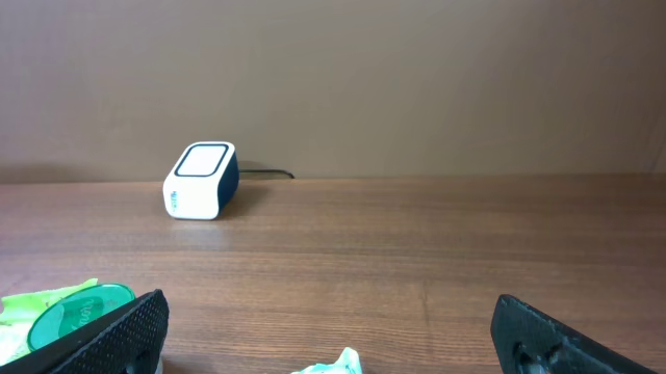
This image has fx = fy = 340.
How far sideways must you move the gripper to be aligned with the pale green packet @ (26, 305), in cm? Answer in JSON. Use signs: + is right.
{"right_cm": -29.0}
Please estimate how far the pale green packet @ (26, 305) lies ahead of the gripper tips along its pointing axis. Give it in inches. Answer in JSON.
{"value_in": 6.6}
